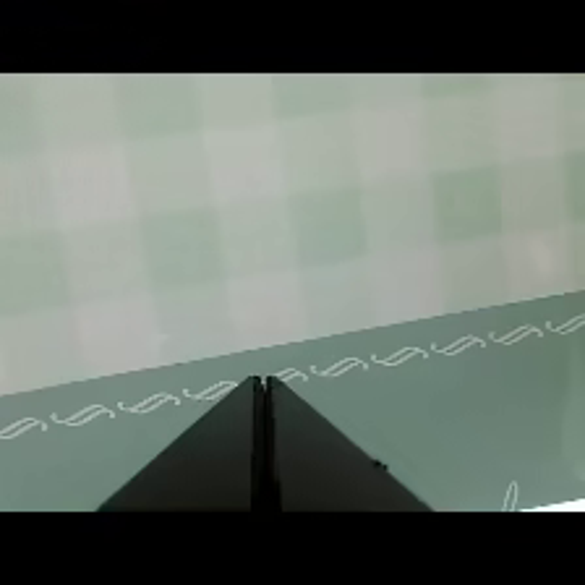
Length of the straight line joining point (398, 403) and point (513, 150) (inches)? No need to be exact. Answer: I get 6 inches.
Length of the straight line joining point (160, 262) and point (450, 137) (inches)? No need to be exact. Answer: I get 7 inches.
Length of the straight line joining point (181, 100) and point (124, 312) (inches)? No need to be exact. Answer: I get 4 inches.
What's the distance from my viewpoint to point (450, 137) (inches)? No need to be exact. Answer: Around 13 inches.
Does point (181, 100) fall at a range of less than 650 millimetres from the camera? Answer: yes
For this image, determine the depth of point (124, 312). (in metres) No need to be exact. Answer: Approximately 0.33 metres.
